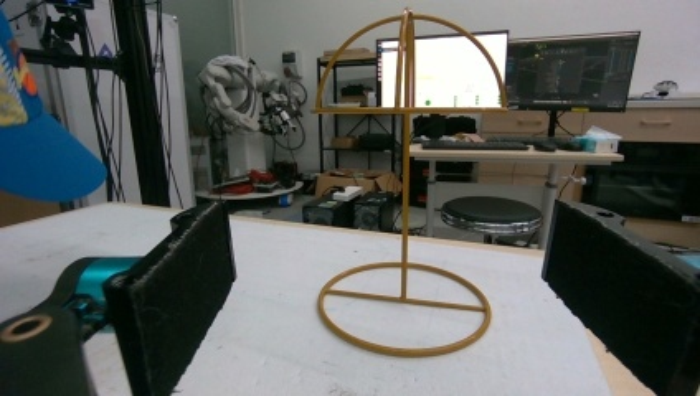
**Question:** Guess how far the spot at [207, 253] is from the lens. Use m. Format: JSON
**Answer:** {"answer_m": 0.08}

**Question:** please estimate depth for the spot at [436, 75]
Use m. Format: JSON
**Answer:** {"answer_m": 1.70}

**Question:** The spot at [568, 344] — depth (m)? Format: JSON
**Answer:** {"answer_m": 0.28}

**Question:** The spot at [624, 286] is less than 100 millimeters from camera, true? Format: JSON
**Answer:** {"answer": true}

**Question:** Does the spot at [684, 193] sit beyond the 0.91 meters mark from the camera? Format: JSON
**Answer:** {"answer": true}

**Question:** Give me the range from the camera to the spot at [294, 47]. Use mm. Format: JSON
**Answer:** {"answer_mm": 3396}

